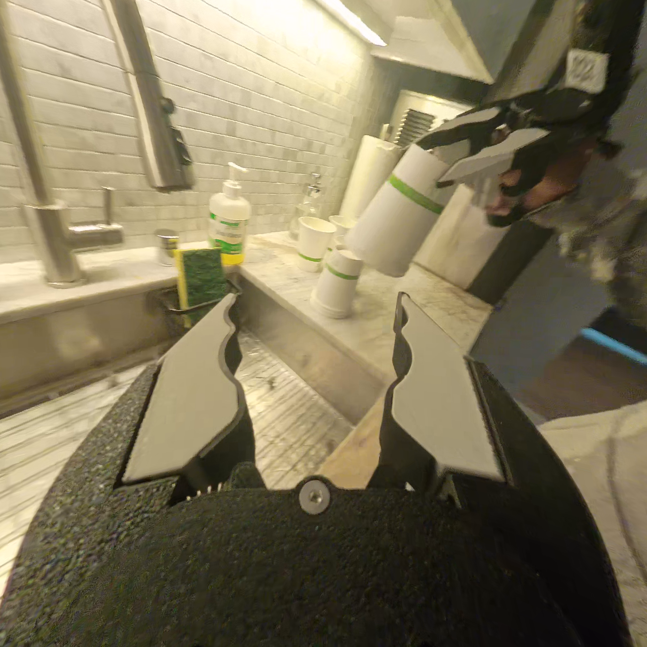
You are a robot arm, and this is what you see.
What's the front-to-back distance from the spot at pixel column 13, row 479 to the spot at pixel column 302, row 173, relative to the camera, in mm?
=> Along the viewing axis, the spot at pixel column 302, row 173 lies beyond the spot at pixel column 13, row 479 by 410 mm.
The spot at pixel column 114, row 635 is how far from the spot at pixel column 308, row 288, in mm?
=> The actual distance between the spot at pixel column 308, row 288 and the spot at pixel column 114, row 635 is close to 594 mm.
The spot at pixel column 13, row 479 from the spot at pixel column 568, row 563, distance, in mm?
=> distance from the spot at pixel column 13, row 479 to the spot at pixel column 568, row 563 is roughly 571 mm
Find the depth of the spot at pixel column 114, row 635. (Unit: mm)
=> Seen from the camera, the spot at pixel column 114, row 635 lies at a depth of 37 mm.
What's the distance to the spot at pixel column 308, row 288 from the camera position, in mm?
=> The spot at pixel column 308, row 288 is at a depth of 618 mm.
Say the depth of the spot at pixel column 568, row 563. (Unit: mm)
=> The spot at pixel column 568, row 563 appears at a camera distance of 47 mm.
